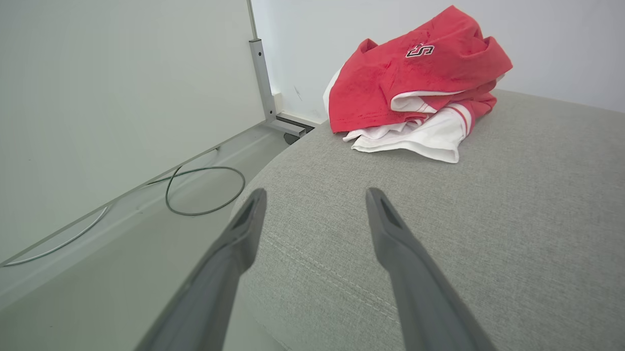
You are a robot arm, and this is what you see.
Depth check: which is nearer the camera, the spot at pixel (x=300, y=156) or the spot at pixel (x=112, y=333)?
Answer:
the spot at pixel (x=300, y=156)
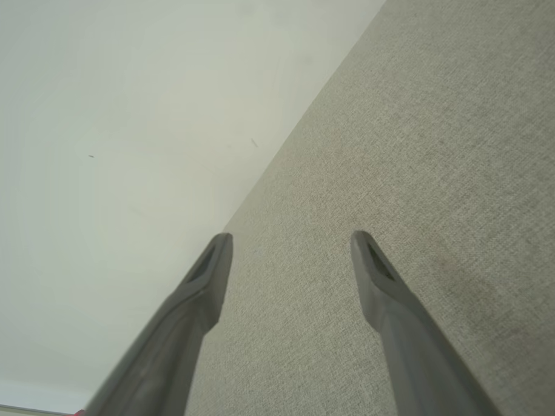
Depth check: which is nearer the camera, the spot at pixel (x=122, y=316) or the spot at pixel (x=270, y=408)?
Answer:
the spot at pixel (x=270, y=408)
